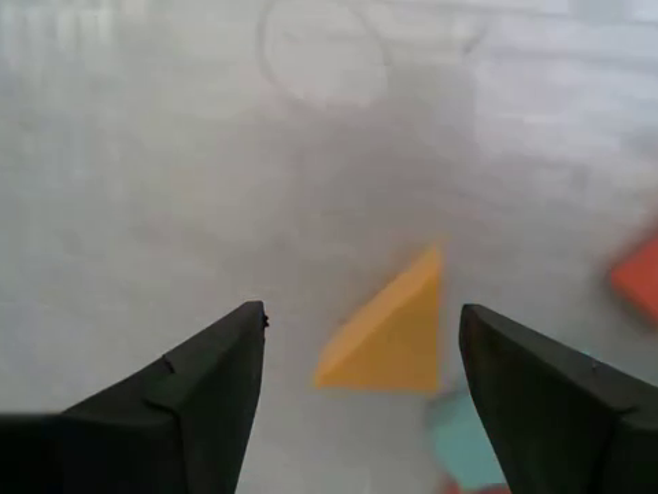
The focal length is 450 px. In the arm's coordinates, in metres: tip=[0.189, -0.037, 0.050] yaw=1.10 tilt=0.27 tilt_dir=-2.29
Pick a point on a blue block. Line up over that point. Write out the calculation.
Blue block: pixel (455, 430)
Where the gripper would land: (395, 249)
Offset right in the image ~ 0.028 m
Offset up in the image ~ -0.063 m
Image right, in the arm's axes = (cos(yaw), sin(yaw)) = (cos(1.10), sin(1.10)) = (0.454, 0.891)
Image up, in the arm's axes = (-sin(yaw), cos(yaw)) = (-0.891, 0.454)
Move = offset right * image right + offset up * image up = 0.028 * (0.454, 0.891) + (-0.063) * (-0.891, 0.454) = (0.069, -0.004) m
Goal = tip + move = (0.189, -0.037) + (0.069, -0.004) = (0.258, -0.041) m
Length of the move = sqrt(0.069**2 + (-0.004)**2) = 0.069 m
Already lined up (within 0.02 m)? 0.069 >= 0.02, so no
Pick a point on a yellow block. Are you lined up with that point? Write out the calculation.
Yellow block: pixel (379, 356)
Where the gripper would land: (395, 249)
Offset right in the image ~ 0.000 m
Offset up in the image ~ -0.025 m
Image right, in the arm's axes = (cos(yaw), sin(yaw)) = (cos(1.10), sin(1.10)) = (0.454, 0.891)
Image up, in the arm's axes = (-sin(yaw), cos(yaw)) = (-0.891, 0.454)
Move = offset right * image right + offset up * image up = 0.000 * (0.454, 0.891) + (-0.025) * (-0.891, 0.454) = (0.022, -0.011) m
Goal = tip + move = (0.189, -0.037) + (0.022, -0.011) = (0.211, -0.048) m
Length of the move = sqrt(0.022**2 + (-0.011)**2) = 0.025 m
Lined up (within 0.02 m)? 0.025 >= 0.02, so no
